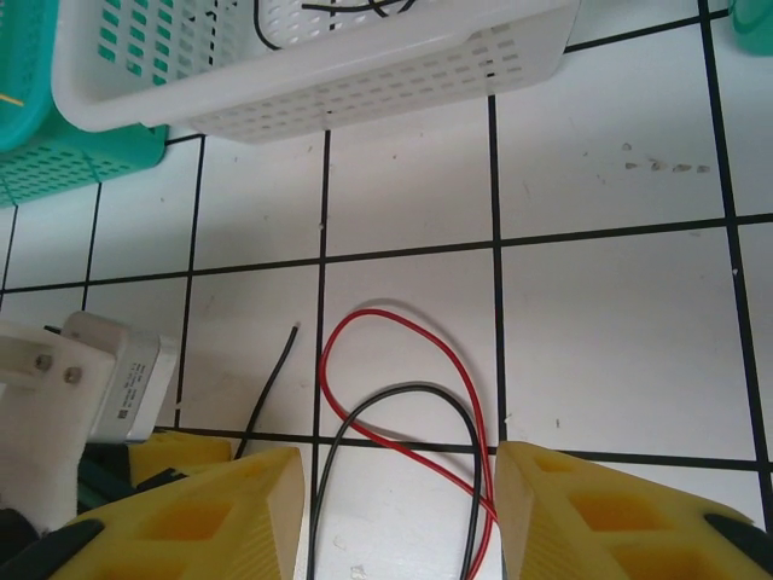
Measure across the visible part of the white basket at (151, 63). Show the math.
Physical size ≈ 24.1 cm
Opposite edges: (53, 71), (553, 71)
Size in the image = 553 - 53 = 500 px
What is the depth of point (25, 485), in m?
0.154
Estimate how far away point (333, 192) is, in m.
0.282
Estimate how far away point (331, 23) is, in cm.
29.9
